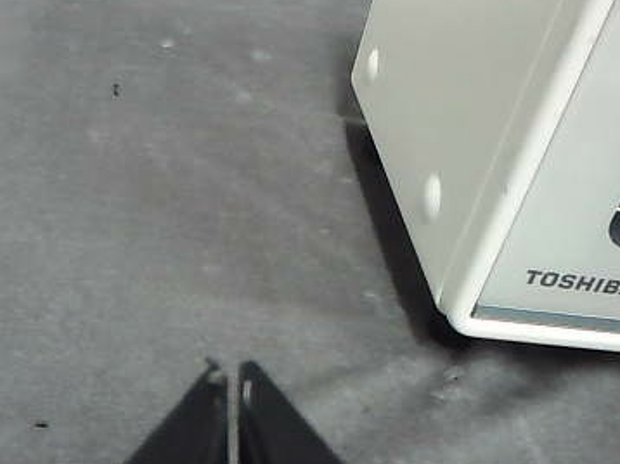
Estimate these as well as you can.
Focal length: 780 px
nearer of pixel (71, 82) and pixel (335, 274): Pixel (335, 274)
pixel (92, 360) camera range: 0.277 m
distance camera to pixel (305, 286): 0.340 m
pixel (305, 286) to pixel (92, 360) straight line: 0.101 m
distance between pixel (54, 338) and pixel (71, 82): 0.210 m
pixel (335, 274) to pixel (607, 236) dist: 0.116 m
lens-to-pixel (607, 236) distance: 0.279 m
